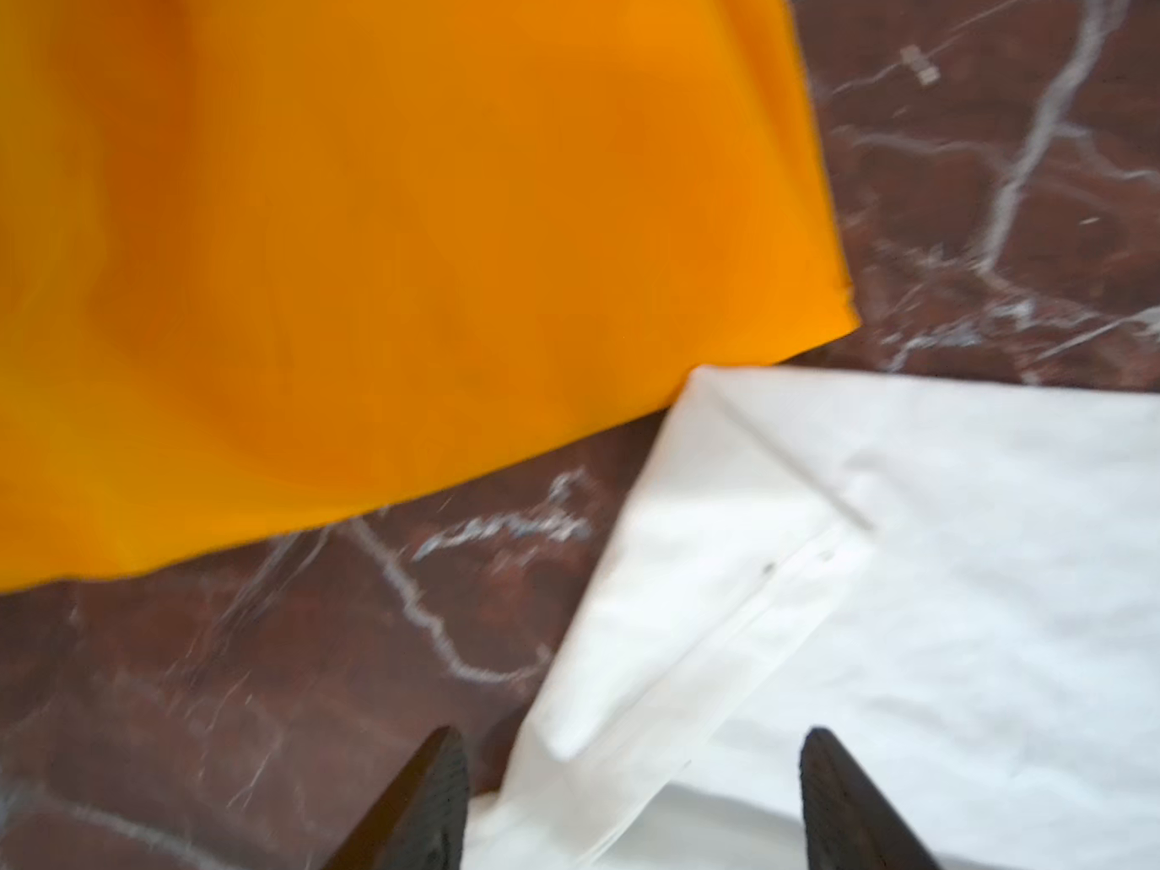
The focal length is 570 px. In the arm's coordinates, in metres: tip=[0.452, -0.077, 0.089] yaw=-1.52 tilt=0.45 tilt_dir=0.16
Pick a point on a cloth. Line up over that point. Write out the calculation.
Cloth: at (1102, 608)
Spot straight below the gripper: (648, 614)
Error right in the image ≈ 0.133 m
Error up in the image ≈ 0.002 m
Image right, in the arm's axes = (cos(yaw), sin(yaw)) = (cos(-1.52), sin(-1.52)) = (0.051, -0.999)
Image up, in the arm's axes = (-sin(yaw), cos(yaw)) = (0.999, 0.051)
Move = error right × image right + error up × image up = 0.133 × (0.051, -0.999) + 0.002 × (0.999, 0.051) = (0.009, -0.133) m
Target = tip + move = (0.452, -0.077) + (0.009, -0.133) = (0.461, -0.210) m
Length of the move = √(0.009² + (-0.133)²) = 0.133 m
Lined up already (within 0.02 m)? 0.133 ≥ 0.02, so no
